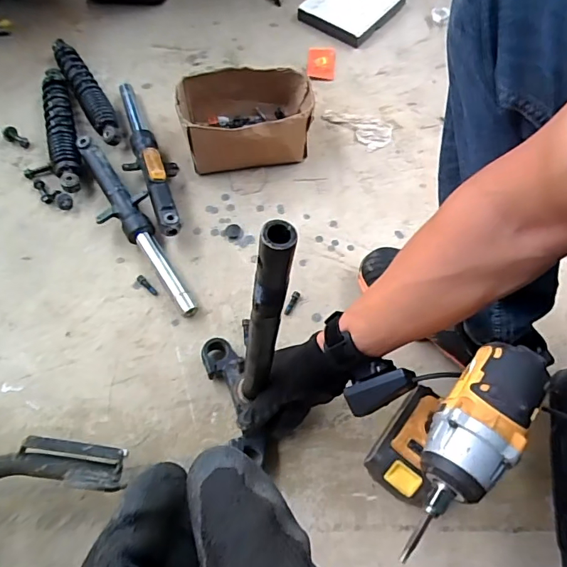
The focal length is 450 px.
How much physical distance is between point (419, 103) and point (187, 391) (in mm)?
660

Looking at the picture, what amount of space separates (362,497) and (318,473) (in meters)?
0.058

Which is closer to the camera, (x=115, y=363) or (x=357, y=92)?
(x=115, y=363)

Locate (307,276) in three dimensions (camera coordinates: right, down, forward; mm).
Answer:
(36, -11, 674)

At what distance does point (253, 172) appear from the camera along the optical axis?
2.497 feet

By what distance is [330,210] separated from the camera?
729 millimetres

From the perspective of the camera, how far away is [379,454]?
0.504 meters

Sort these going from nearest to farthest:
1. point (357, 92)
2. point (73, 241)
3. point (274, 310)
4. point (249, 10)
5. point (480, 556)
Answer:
point (274, 310)
point (480, 556)
point (73, 241)
point (357, 92)
point (249, 10)

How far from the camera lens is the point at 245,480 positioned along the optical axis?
0.394ft

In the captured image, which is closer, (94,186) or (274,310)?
(274,310)

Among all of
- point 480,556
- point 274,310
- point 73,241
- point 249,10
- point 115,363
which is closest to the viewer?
point 274,310

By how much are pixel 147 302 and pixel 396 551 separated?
0.452 meters

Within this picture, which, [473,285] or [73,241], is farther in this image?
[73,241]

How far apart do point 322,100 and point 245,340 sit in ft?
1.617

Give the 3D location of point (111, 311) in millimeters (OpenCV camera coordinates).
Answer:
(-248, 40, 651)

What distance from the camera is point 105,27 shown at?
0.951 metres

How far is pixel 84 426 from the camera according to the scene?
57.5cm

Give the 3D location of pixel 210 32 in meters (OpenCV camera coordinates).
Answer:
(-0.152, -0.523, 0.937)

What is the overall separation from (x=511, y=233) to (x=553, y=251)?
0.031m

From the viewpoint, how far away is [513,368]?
0.344 m

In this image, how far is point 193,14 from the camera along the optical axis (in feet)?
3.175

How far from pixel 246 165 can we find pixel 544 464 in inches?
23.71

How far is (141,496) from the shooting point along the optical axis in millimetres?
156
